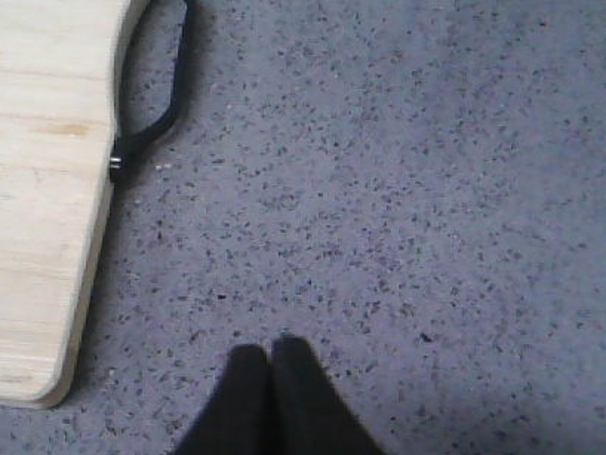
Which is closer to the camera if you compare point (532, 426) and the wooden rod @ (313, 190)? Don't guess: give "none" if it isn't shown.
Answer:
none
Give the pixel coordinates of the black side handle. Don't guess: give "none" if it isn't shown.
Answer:
(182, 65)
Estimate the distance that separates point (2, 383) and point (372, 383).
Answer:
About 116 mm, straight-line.
